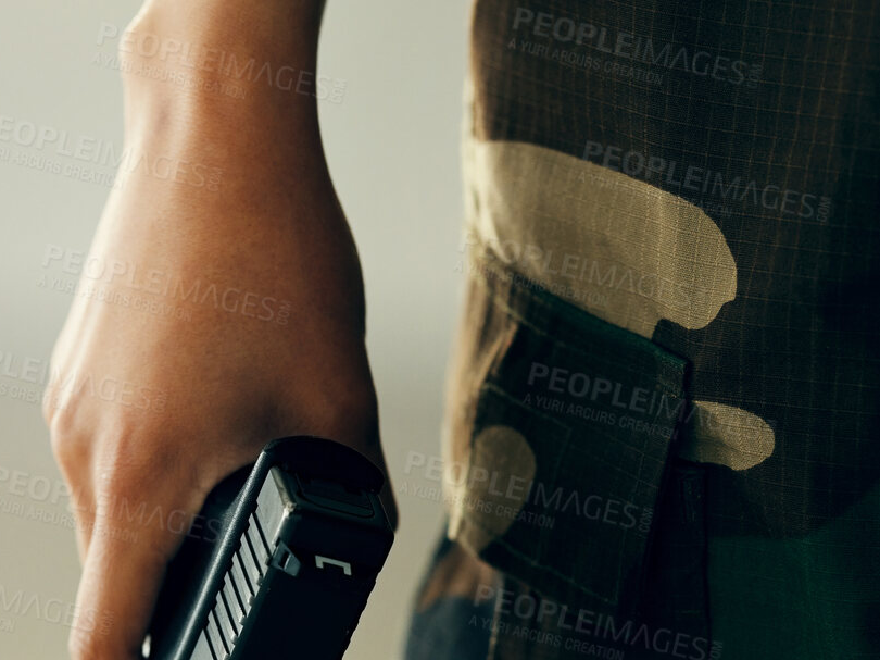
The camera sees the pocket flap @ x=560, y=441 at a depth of 51 cm.
